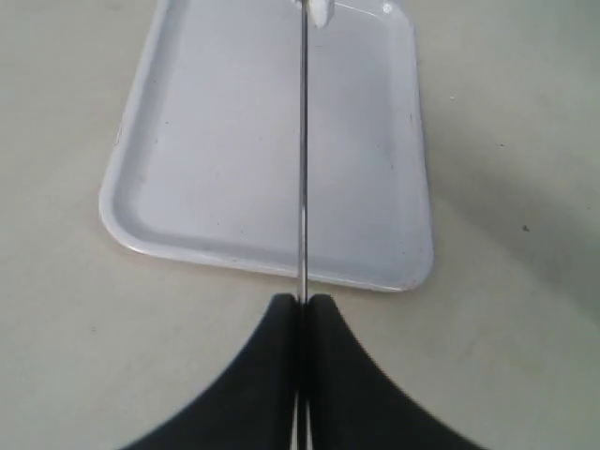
In this picture, how far from the camera is the spot at <157, 94> in centimetres? Digits only. 28.3
how far away is the spot at <183, 374> from the camera in this shot
Measure in centimetres. Digits only. 22.0
Is the spot at <105, 361> at a shallower depth than the spot at <569, 262>? True or false? True.
Find which of the spot at <492, 190> and the spot at <531, 371> lies farther from the camera. spot at <492, 190>
Could you estimate how far the spot at <196, 360> is from the camera in centimetres? Digits only. 22.4
